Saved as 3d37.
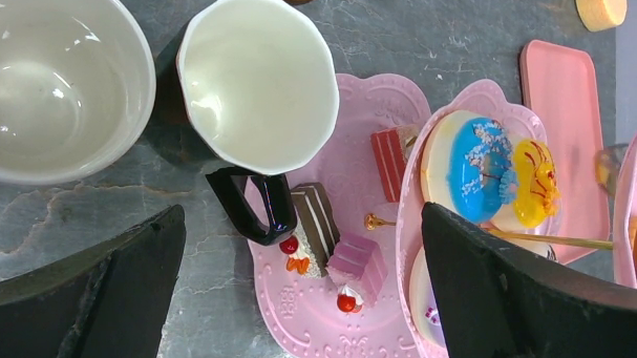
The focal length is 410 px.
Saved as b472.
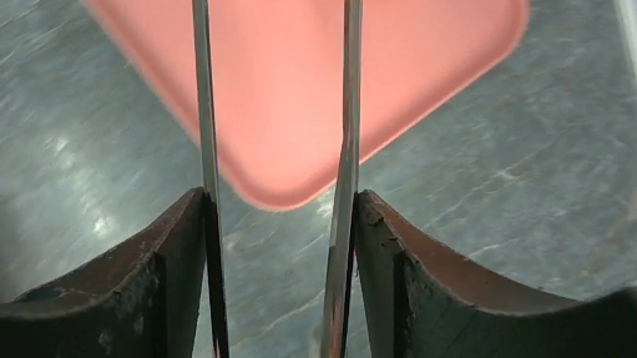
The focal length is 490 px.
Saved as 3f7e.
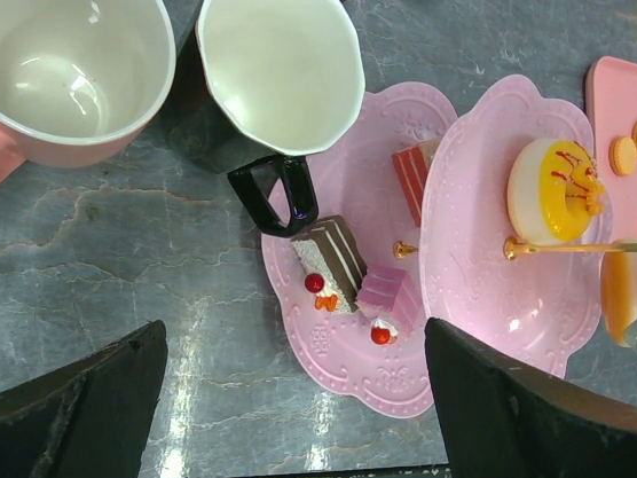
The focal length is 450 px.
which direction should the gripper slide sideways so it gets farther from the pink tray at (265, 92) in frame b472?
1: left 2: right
2
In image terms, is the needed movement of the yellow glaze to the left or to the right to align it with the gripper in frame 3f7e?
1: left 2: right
1
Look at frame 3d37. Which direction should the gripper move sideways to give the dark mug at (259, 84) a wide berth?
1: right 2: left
1
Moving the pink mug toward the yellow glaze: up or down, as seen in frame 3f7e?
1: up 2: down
2
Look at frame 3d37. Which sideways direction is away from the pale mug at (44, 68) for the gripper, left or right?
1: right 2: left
1
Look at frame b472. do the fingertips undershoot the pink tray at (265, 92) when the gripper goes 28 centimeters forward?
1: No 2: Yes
1
